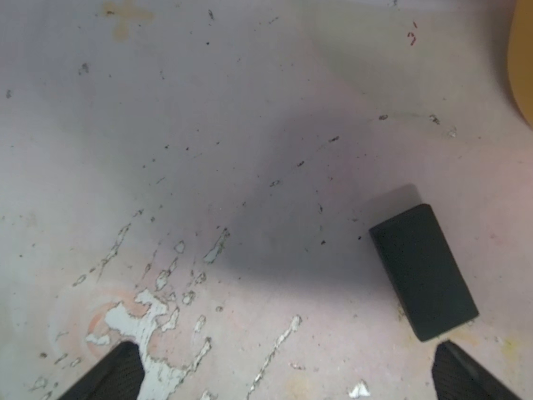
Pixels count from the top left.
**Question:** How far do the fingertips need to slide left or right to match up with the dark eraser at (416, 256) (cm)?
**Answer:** 4.9 cm to the right

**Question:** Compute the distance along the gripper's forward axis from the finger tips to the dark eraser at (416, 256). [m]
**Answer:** ~0.032 m

